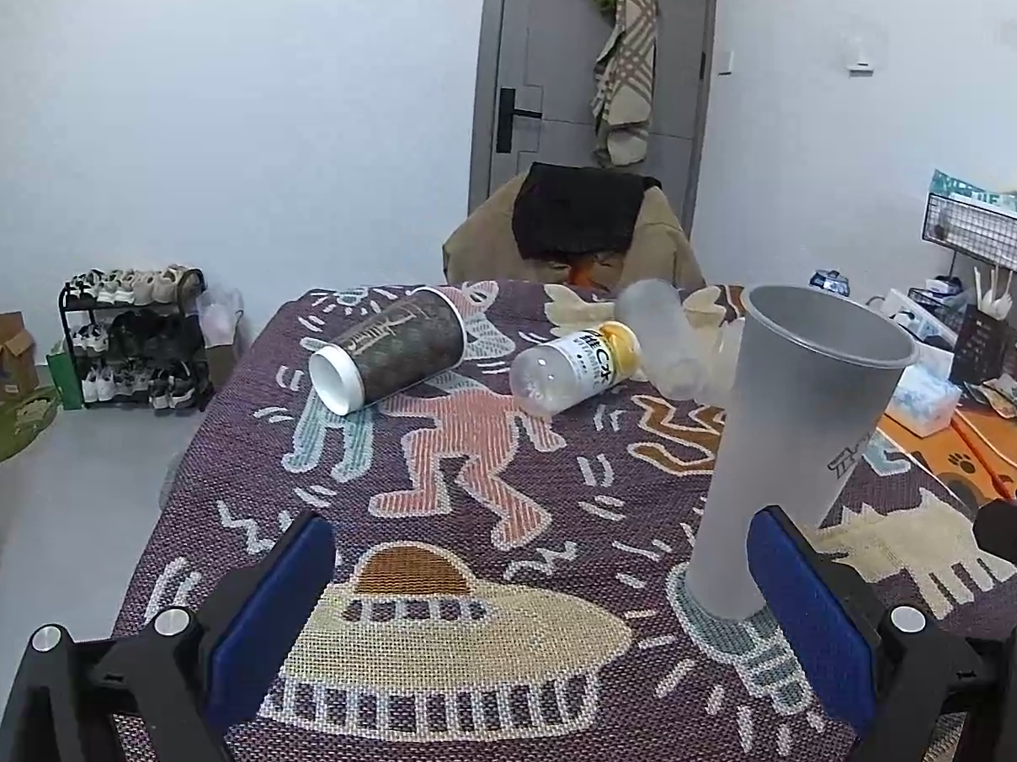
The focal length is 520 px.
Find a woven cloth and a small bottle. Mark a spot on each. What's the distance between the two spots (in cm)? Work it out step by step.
Woven cloth: pixel (508, 704), depth ~ 21.7 cm
Small bottle: pixel (560, 373), depth ~ 44.7 cm
Gap in the image plane ~ 16.5 cm
Depth gap = 44.7 - 21.7 = 23.0 cm
Distance = sqrt(gap in the image plane**2 + depth gap**2) = sqrt(16.5**2 + 23.0**2) = 28.3 cm
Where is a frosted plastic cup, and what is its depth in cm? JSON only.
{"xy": [822, 362], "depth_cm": 17.5}
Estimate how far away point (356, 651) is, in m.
0.231
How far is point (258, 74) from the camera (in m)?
1.409
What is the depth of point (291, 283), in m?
1.782
